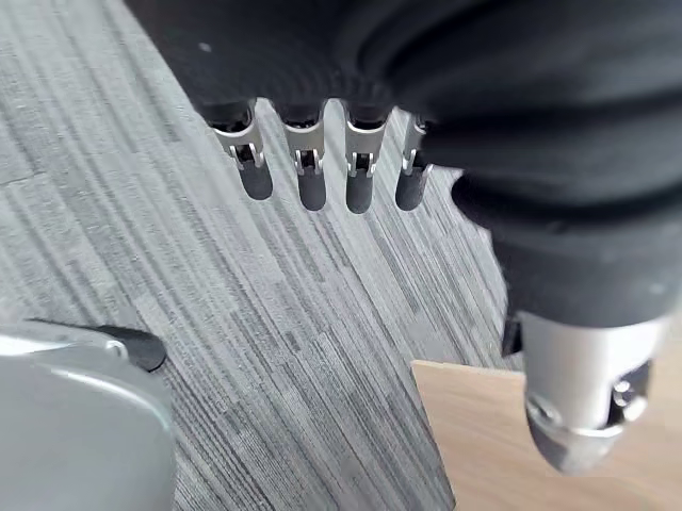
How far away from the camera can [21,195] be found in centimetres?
44.0

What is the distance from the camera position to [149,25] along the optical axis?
48 mm

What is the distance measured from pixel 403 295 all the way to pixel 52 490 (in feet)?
2.55

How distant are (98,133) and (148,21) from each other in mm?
606

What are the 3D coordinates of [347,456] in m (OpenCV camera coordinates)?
(-0.005, 0.399, 0.678)

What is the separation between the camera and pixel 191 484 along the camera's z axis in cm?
51.0

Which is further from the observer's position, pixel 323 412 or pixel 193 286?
pixel 323 412

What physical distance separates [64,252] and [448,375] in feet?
2.24

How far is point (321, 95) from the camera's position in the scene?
0.07 meters

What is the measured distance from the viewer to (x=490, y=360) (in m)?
1.01

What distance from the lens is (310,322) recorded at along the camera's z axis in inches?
26.51

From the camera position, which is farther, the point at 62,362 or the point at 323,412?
the point at 323,412

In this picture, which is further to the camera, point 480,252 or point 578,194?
point 480,252

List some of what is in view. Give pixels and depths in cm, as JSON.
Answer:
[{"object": "black ribbed fabric cover", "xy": [448, 73], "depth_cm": 4.1}]

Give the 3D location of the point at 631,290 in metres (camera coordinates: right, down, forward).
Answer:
(0.035, 0.003, 0.040)

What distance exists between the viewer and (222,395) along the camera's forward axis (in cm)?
55.5

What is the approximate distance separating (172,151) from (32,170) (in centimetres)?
18.9

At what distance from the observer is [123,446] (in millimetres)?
126
